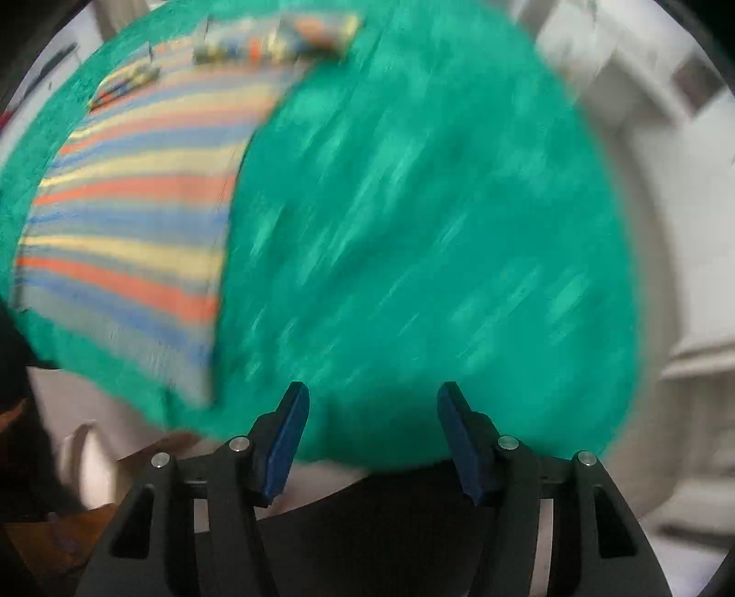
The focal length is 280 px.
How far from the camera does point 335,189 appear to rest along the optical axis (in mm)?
174

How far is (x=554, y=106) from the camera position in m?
0.23

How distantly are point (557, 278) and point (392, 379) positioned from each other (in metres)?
0.14

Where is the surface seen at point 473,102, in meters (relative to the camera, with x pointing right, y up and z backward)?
(0.103, 0.215, -0.213)

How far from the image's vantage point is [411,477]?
0.16 metres

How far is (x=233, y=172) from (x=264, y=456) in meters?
0.18

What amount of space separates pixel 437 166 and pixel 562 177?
0.13 metres

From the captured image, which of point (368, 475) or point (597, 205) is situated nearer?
point (368, 475)

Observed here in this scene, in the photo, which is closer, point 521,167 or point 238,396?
point 238,396

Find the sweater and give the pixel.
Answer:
(133, 220)

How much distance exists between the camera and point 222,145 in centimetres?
16.8

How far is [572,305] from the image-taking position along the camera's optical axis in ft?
0.54

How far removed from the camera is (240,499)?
0.05m

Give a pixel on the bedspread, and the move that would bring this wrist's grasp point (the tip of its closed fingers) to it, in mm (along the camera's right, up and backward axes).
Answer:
[437,229], offset (42, 94, -49)

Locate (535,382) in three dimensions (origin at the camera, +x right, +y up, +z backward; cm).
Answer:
(10.5, -4.3, -15.6)

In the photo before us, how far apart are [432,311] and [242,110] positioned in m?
0.23

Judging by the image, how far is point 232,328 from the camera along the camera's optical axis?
15.5 cm

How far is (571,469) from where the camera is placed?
0.06 m

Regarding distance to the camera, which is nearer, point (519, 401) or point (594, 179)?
point (519, 401)
